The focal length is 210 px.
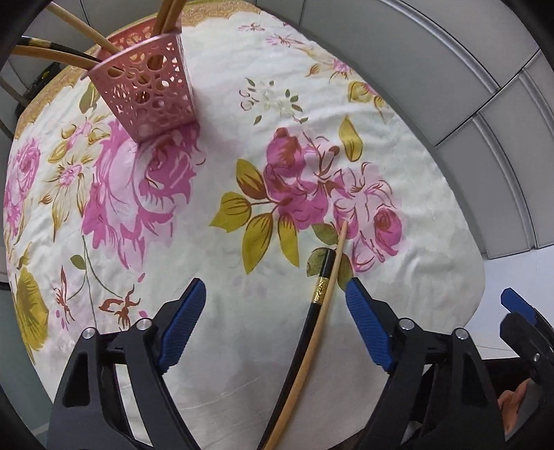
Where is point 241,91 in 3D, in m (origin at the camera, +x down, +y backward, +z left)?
(-0.142, -0.190, 0.037)

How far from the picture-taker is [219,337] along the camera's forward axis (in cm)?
13.5

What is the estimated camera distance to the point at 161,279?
0.14m

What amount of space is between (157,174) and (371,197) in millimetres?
187

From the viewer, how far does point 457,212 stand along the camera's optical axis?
0.18 metres

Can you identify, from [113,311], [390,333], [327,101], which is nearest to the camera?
[390,333]

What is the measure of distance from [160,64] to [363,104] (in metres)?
0.21

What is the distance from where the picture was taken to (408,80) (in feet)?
1.42

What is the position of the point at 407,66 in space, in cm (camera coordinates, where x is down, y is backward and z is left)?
(-46.7, -40.2, -38.2)

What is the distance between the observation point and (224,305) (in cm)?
14.2

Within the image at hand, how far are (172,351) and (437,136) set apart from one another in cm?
73.4

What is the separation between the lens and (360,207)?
17.0 cm

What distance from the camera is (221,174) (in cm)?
16.5

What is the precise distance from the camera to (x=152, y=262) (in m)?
0.14

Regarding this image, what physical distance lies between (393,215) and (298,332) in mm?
127

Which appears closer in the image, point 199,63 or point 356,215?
point 356,215

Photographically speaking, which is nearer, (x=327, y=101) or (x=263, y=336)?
(x=263, y=336)
